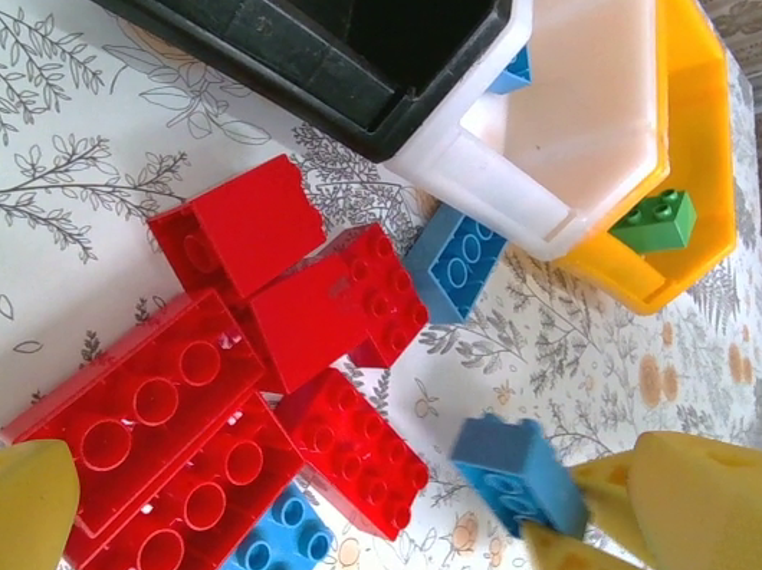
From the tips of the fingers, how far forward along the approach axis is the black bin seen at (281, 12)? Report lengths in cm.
10.8 centimetres
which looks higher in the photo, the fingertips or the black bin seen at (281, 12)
the black bin seen at (281, 12)
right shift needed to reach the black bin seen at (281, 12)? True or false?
false
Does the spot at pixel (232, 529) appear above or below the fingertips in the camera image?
below
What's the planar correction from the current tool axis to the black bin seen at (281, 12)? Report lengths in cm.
left by 2.0 centimetres; up by 6.5 centimetres
